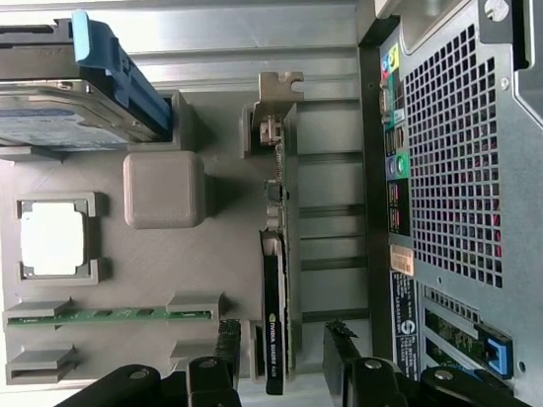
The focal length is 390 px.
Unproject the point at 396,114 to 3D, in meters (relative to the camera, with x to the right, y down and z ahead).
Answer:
(0.081, -0.058, 0.253)

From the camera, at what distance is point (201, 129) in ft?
0.935

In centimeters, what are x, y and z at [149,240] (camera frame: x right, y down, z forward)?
(-8.9, 2.7, 28.3)

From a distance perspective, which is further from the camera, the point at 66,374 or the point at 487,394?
the point at 66,374

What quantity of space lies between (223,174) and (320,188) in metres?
0.073

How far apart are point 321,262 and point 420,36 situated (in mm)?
164

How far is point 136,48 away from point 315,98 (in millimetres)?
138

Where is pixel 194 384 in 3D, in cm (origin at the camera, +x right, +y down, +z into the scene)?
(-1.8, 4.3, 9.1)

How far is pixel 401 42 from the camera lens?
0.241m

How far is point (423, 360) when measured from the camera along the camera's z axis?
27.4 cm

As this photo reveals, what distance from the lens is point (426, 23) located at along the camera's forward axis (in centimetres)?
20.9

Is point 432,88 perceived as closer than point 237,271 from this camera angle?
Yes

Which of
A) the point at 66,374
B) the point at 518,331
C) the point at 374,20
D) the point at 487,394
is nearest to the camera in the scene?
the point at 487,394

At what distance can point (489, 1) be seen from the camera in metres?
0.140

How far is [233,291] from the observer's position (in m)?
0.287

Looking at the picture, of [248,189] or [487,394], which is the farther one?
[248,189]

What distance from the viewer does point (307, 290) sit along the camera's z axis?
0.294 m

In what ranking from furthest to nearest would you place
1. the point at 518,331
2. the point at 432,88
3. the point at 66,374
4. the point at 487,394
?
the point at 66,374 → the point at 432,88 → the point at 518,331 → the point at 487,394

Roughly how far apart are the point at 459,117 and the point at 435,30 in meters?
0.052

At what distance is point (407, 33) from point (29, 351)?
33.2cm

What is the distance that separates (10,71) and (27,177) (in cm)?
17.1

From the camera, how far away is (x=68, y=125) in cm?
19.4

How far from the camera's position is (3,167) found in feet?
0.908
